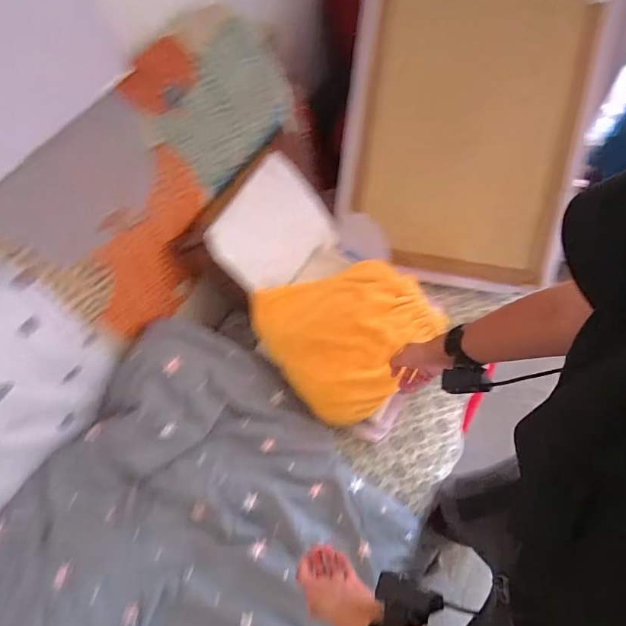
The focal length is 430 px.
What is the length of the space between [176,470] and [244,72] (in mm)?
834

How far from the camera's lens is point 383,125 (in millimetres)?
1049

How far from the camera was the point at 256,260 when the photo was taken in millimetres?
1011

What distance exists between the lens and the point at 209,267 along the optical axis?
995 millimetres

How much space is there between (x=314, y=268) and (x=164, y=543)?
68.1cm

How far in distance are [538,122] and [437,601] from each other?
3.543 feet

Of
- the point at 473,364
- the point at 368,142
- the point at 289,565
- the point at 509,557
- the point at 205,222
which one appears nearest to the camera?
the point at 509,557

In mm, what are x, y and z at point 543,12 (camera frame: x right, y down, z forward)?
(484, -626, 882)

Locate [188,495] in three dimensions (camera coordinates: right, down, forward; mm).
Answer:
(-241, 360, 845)

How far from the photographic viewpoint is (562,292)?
0.393 m

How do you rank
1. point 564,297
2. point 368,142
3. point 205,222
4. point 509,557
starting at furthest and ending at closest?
point 368,142
point 205,222
point 509,557
point 564,297

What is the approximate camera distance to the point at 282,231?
1.039 metres

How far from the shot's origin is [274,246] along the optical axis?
40.65 inches

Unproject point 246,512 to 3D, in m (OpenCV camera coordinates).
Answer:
(-0.131, 0.402, 0.849)

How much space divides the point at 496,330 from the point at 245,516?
0.634m

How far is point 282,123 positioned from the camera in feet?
3.433

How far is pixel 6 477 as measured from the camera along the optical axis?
76.8 cm

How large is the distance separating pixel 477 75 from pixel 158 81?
0.657 meters

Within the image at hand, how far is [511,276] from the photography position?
104.1 cm

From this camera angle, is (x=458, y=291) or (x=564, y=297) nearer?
(x=564, y=297)

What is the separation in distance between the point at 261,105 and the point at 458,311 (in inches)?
26.60

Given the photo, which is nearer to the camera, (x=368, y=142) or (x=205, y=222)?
(x=205, y=222)

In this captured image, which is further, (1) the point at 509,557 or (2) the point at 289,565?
(2) the point at 289,565
